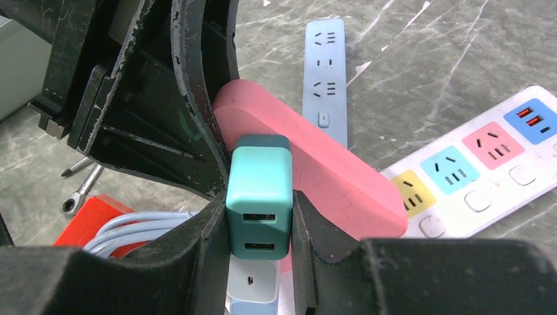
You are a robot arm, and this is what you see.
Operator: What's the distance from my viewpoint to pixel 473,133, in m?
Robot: 0.261
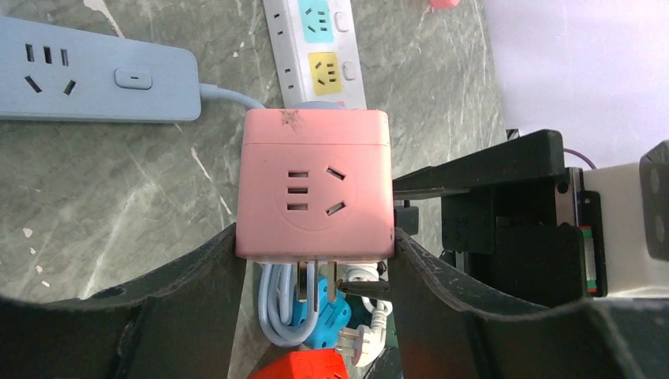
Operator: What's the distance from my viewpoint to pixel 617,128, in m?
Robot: 0.636
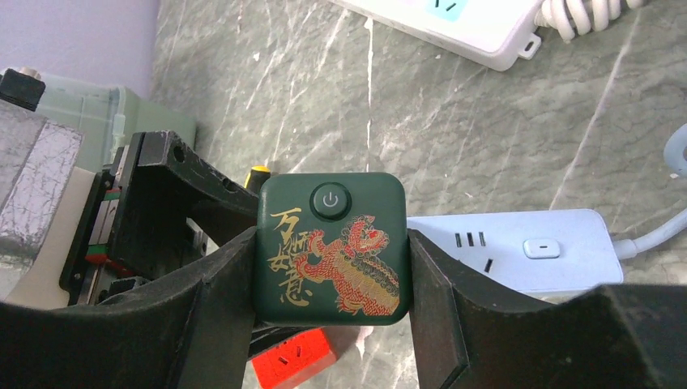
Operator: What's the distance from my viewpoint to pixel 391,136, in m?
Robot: 0.314
